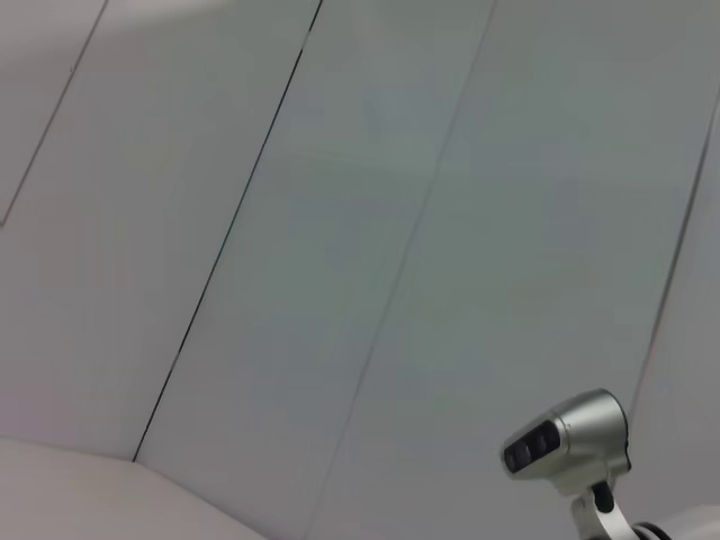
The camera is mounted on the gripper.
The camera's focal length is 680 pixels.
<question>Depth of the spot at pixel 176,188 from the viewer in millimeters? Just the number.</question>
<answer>1214</answer>
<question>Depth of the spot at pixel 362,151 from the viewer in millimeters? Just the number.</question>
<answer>1221</answer>
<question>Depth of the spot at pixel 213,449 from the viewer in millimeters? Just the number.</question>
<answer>1155</answer>
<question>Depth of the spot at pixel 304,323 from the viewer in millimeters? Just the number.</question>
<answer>1150</answer>
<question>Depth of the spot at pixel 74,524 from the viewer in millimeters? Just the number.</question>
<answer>751</answer>
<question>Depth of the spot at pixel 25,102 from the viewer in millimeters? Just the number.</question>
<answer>988</answer>
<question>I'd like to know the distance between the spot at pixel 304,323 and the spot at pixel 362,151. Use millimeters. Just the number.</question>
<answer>326</answer>
